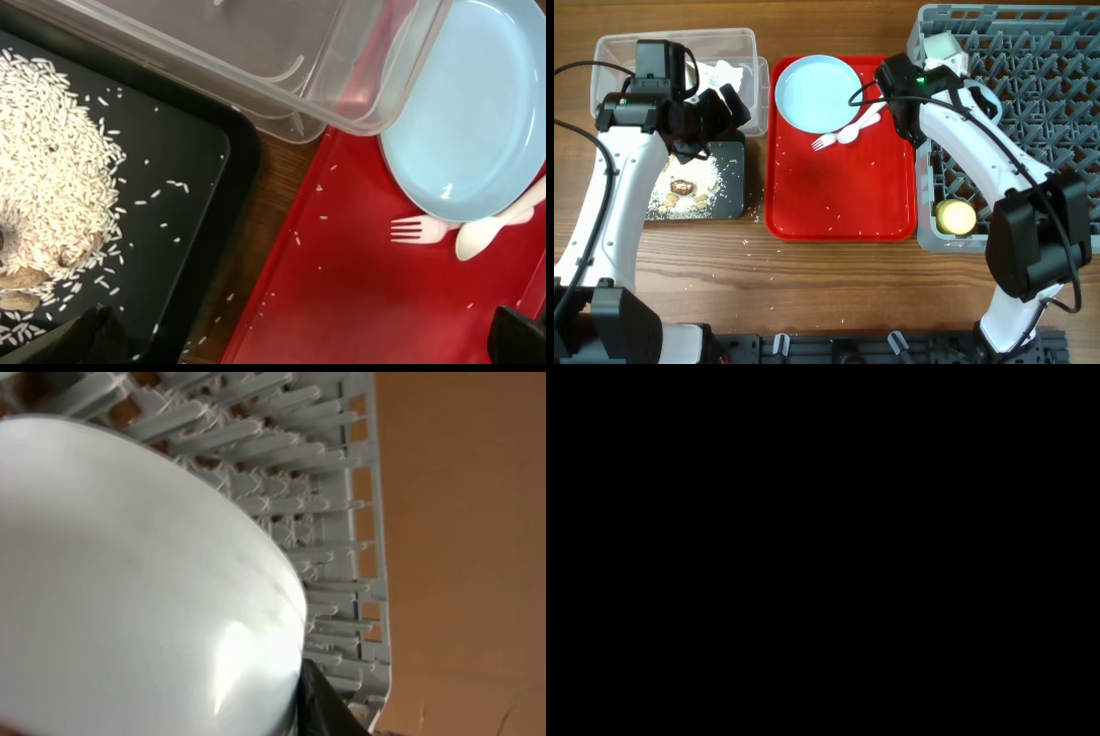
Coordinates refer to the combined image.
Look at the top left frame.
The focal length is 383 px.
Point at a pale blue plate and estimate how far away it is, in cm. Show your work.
Pixel: (483, 108)
Edges: (428, 212), (537, 5)
Apparent size = sqrt((537 - 428)^2 + (212 - 5)^2) = 234 px
Actual size ≈ 18.5 cm
Distance from the camera = focal length * actual size / apparent size = 383 * 18.5 / 234 = 30.3 cm
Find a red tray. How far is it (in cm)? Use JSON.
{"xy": [402, 319], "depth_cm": 33.2}
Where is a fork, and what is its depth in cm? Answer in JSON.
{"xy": [415, 228], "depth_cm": 31.1}
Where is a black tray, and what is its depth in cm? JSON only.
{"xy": [190, 180], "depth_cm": 24.4}
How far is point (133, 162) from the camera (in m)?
0.228
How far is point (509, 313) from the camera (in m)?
0.087
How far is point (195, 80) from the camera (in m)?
0.228
